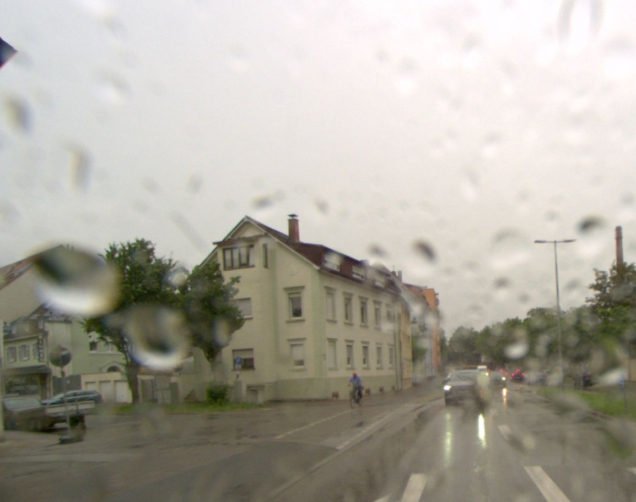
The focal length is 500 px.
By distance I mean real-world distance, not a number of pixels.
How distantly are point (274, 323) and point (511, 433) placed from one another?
1018 inches

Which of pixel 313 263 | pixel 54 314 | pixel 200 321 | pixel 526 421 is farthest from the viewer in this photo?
pixel 54 314

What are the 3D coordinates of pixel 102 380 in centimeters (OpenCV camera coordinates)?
(-1869, 1187, 4931)

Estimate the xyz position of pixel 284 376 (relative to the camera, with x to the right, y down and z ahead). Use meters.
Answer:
(-2.17, 8.55, 35.24)

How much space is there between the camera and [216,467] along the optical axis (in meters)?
9.49

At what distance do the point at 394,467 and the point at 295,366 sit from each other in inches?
1079

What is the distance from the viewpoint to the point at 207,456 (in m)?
11.1

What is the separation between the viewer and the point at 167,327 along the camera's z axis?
119ft

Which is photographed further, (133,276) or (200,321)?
(133,276)

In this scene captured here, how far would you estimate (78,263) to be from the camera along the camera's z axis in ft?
242

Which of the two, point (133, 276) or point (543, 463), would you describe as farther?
point (133, 276)

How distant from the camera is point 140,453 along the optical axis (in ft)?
40.9

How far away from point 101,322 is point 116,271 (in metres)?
3.70

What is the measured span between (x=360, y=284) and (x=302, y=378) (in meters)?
9.36

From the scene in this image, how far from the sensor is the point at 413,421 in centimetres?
1597

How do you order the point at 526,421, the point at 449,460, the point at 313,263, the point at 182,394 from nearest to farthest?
the point at 449,460 → the point at 526,421 → the point at 313,263 → the point at 182,394

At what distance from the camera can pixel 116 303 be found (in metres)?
36.2

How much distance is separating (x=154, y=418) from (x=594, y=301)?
44.2m

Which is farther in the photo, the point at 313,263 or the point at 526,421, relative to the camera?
the point at 313,263

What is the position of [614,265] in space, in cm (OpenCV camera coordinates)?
(3133, 71, 4911)

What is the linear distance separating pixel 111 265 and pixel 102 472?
86.9 ft

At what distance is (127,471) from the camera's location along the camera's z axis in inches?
389

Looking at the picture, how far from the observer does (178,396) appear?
131ft
